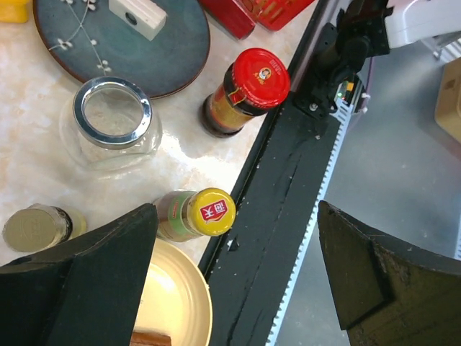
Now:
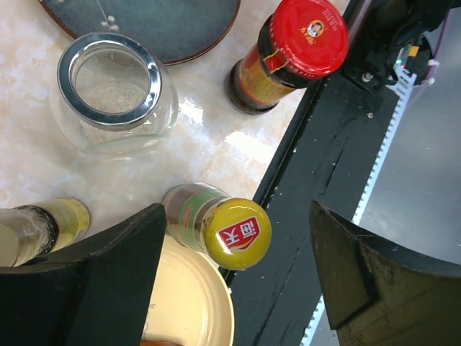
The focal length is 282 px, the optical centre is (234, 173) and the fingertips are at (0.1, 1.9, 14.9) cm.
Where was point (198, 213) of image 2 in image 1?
[183, 204]
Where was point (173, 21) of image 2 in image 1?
[156, 64]
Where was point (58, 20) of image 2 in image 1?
[63, 64]
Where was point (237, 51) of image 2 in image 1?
[208, 87]
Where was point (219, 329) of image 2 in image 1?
[199, 320]
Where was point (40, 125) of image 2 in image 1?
[43, 148]
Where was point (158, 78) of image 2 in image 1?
[149, 110]
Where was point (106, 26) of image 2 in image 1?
[101, 68]
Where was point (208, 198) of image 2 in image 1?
[192, 193]
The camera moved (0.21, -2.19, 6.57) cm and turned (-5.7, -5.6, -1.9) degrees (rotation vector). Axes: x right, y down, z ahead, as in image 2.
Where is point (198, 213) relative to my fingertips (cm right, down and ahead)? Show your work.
Match in image 1: (183, 204)
Lens distortion: small
With the camera's turn undone = (183, 204) rotated by (5.7, 5.6, 1.9) degrees = (211, 174)
Parallax in y = 174 - 213 = -39 px
Pixels from centre = 174 - 173 = 1 px
Depth = (focal length * move down - pixels from centre * move ahead) / parallax = (282 * (-2.19) - 1 * 6.57) / (-39) = (-617.58 - 6.57) / (-39) = -624.15 / (-39) = 16.0 cm
Right of the camera = (x - centre x) * depth / focal length = (198 - 234) * 16.0 / 282 = -2.0 cm
Down from the camera = (y - centre y) * depth / focal length = (213 - 173) * 16.0 / 282 = 2.3 cm
From the fingertips = (right, down, depth) - fingertips = (-2.0, 2.3, 16.0) - (0.1, 1.9, 14.9) = (-2.1, 0.4, 1.1) cm
Would closing now pinch that exact spot? maybe
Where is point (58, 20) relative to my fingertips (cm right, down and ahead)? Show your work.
Match in image 1: (63, 64)
Lens distortion: small
With the camera's turn undone = (63, 64) rotated by (5.7, 5.6, 1.9) degrees = (96, 32)
Parallax in x = 96 - 58 = 38 px
Pixels from centre = 96 - 234 = -138 px
Depth = (focal length * move right - pixels from centre * move ahead) / parallax = (282 * 0.21 - (-138) * 6.57) / 38 = (59.22 - (-906.66)) / 38 = 965.88 / 38 = 25.4 cm
Right of the camera ~ -16.0 cm
Down from the camera ~ -14.0 cm
From the fingertips = (right, down, depth) - fingertips = (-16.0, -14.0, 25.4) - (0.1, 1.9, 14.9) = (-16.1, -15.9, 10.5) cm
Would closing now pinch that exact spot? no
